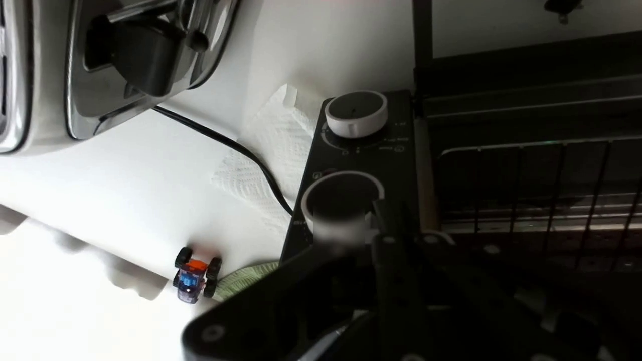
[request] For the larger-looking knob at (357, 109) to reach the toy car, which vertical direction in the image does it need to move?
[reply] down
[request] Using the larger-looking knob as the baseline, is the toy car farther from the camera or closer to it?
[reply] farther
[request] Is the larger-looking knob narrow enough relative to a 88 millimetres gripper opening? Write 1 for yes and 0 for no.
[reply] 1
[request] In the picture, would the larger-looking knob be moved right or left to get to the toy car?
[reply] left
